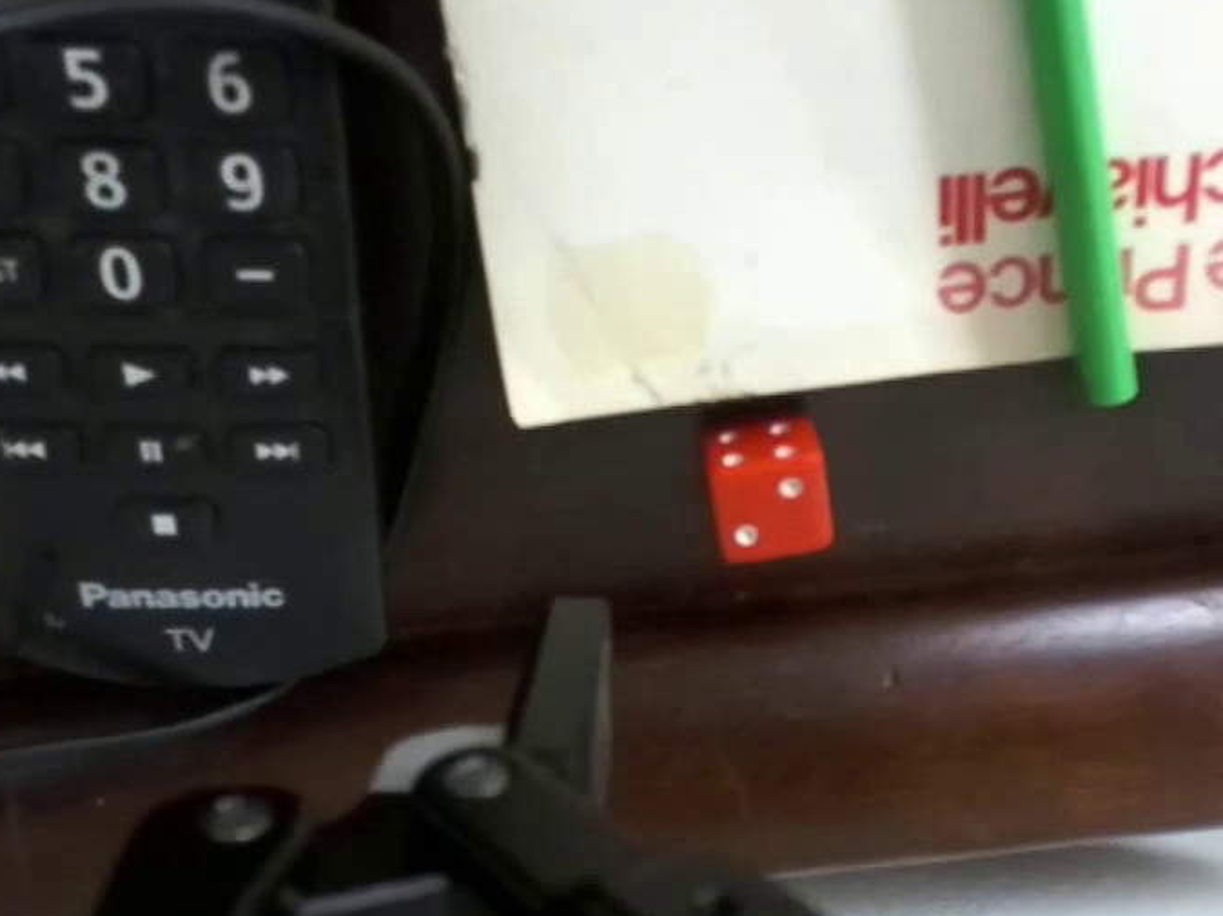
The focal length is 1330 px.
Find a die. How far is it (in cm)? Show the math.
Pixel: (768, 490)
Opposite edges: (758, 417), (778, 559)
Size in the image = sqrt((778 - 758)^2 + (559 - 417)^2) = 143 px
Real size: about 2.1 cm
Depth = focal length * real size / size in the image = 1330 * 2.1 / 143 = 19.5 cm
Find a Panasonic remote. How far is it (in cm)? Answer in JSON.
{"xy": [138, 307], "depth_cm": 15.3}
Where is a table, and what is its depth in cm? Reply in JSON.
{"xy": [556, 516], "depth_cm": 19.6}
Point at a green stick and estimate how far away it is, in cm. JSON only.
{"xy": [1067, 146], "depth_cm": 16.7}
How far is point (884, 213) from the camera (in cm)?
17.5
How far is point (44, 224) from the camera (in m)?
0.149
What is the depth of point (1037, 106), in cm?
16.9
